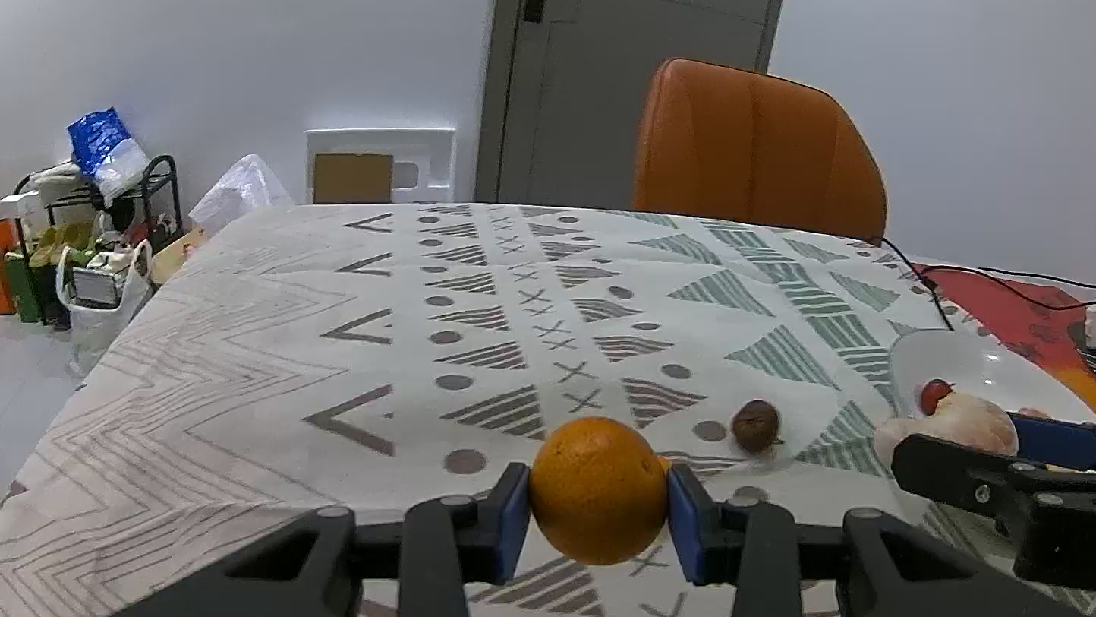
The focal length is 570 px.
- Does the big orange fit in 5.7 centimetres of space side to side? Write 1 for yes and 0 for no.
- 1
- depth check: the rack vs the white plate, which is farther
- the rack
